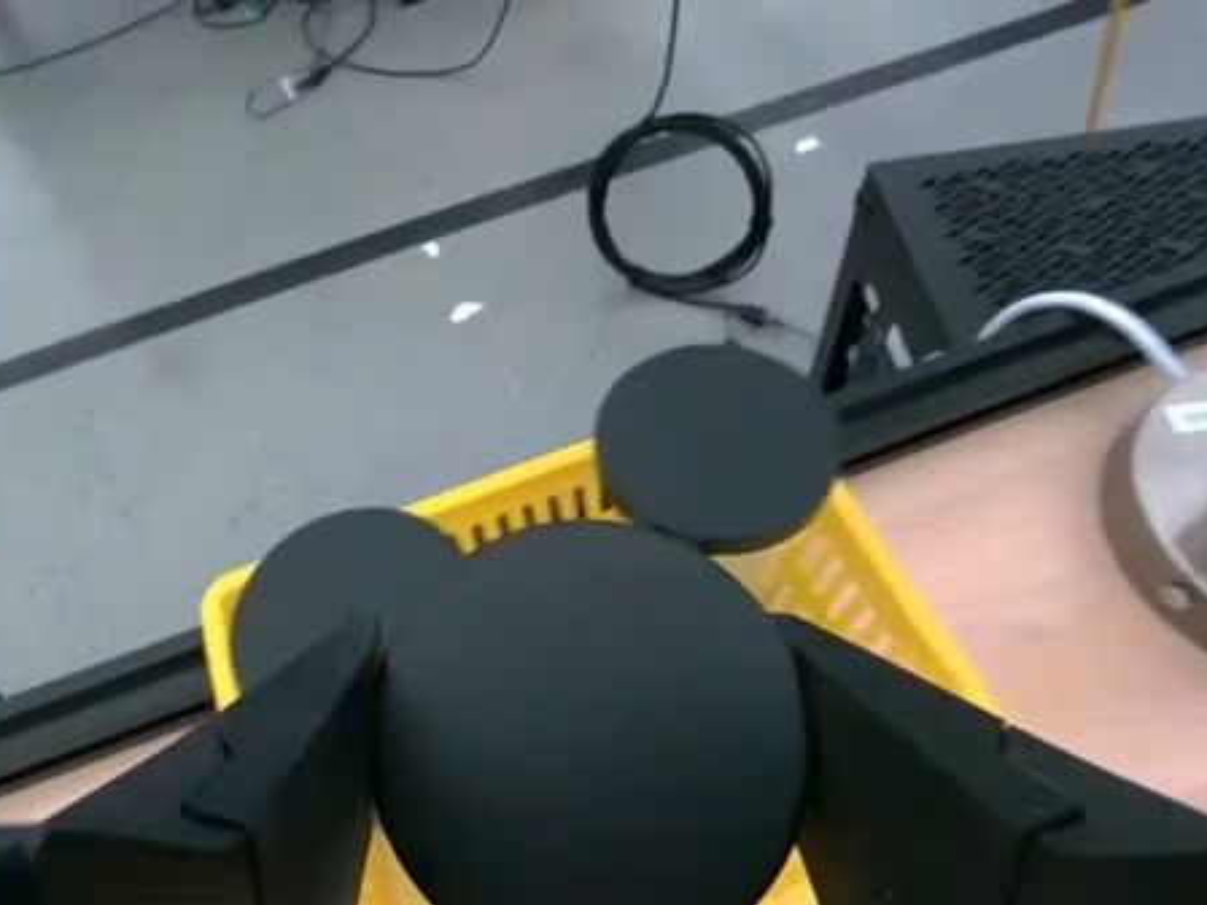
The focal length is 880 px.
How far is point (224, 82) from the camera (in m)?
2.11
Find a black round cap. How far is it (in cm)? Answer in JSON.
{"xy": [594, 742], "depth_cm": 8.5}
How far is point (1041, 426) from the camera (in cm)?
27.1
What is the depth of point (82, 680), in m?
0.25
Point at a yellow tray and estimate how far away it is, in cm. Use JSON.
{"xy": [825, 577], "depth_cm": 21.3}
